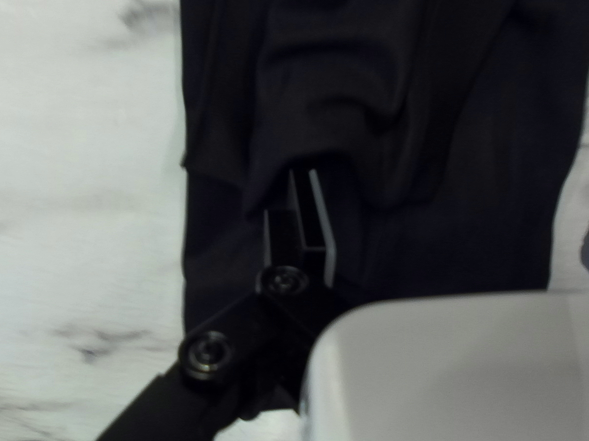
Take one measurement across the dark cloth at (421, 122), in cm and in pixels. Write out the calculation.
True size ≈ 18.5 cm
Edges: (187, 122), (581, 122)
Size in the image = 581 − 187 = 394 px
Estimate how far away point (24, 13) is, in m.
0.209
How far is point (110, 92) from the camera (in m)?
0.224
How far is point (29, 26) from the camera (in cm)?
21.1
